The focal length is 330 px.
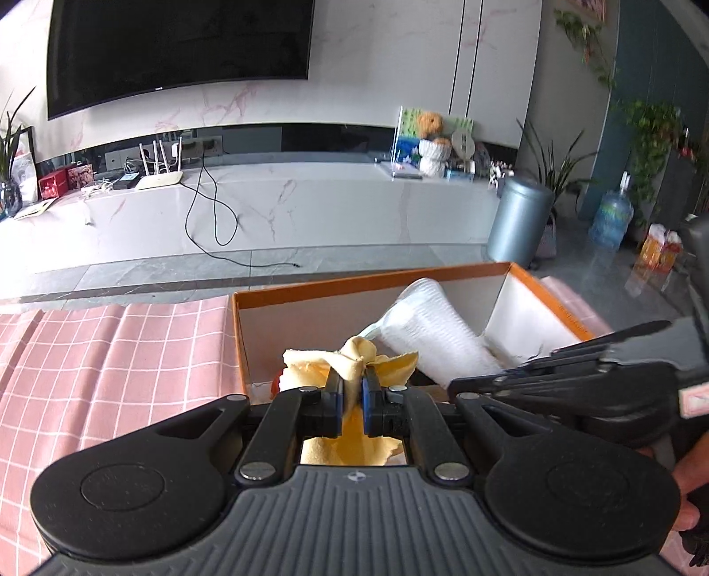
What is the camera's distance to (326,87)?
121.9cm

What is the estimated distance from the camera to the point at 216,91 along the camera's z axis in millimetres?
1110

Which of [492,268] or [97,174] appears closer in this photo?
[492,268]

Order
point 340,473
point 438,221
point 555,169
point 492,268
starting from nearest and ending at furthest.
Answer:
1. point 340,473
2. point 492,268
3. point 438,221
4. point 555,169

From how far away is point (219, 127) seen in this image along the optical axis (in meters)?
1.217

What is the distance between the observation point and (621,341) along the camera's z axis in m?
0.144

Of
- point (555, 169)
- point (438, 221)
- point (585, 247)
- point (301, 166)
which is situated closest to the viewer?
point (301, 166)

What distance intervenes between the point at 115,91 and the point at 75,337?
121.7 centimetres

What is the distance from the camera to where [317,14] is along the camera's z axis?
995 millimetres

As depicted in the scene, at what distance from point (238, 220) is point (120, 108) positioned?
81.6cm

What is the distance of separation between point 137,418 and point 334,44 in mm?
1454

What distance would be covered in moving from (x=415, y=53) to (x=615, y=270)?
1.720m

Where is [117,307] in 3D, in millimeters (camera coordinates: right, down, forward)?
(-336, 16, 379)

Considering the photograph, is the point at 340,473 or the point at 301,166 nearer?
the point at 340,473

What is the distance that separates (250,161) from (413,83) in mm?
821

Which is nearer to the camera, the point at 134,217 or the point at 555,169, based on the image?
the point at 134,217

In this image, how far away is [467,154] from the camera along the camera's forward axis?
1438mm

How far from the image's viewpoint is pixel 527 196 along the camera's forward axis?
48.47 inches

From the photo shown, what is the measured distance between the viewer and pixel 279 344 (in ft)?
0.971

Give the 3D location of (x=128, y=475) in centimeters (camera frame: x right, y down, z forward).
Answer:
(-4.7, 3.7, 4.9)

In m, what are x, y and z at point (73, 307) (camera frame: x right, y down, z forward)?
(-1.095, 0.043, 0.938)

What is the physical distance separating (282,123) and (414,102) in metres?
0.608

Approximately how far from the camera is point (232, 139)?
1.270 metres
